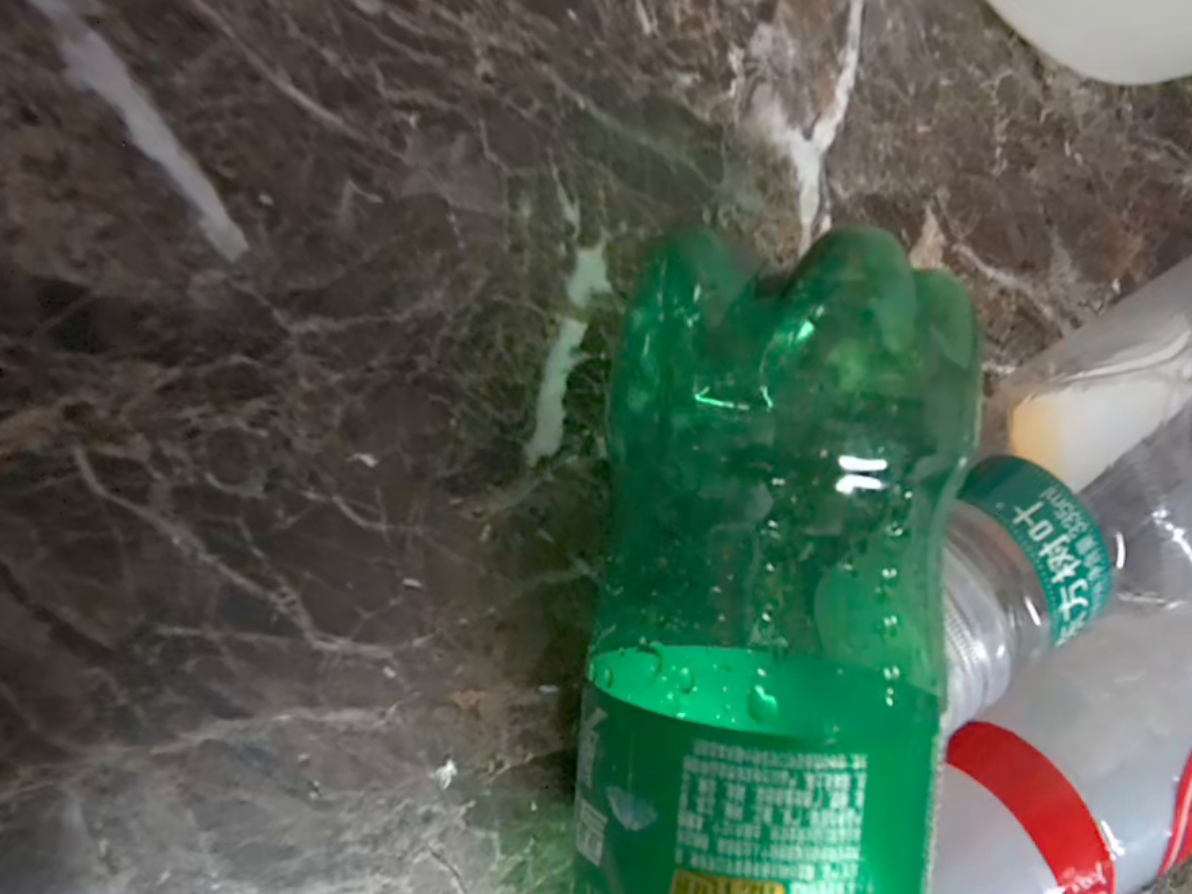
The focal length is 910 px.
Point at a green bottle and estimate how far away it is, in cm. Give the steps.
Location: (793, 389)
Endpoints: (579, 747), (933, 786)
Apparent size = √((933 − 579)² + (786 − 747)²) = 356 px
Physical size ≈ 5.5 cm
Depth = focal length × physical size ÷ apparent size = 910 × 5.5 ÷ 356 = 14.1 cm
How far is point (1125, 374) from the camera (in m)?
0.195
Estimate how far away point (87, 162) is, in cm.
12.2
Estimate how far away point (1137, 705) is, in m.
0.203
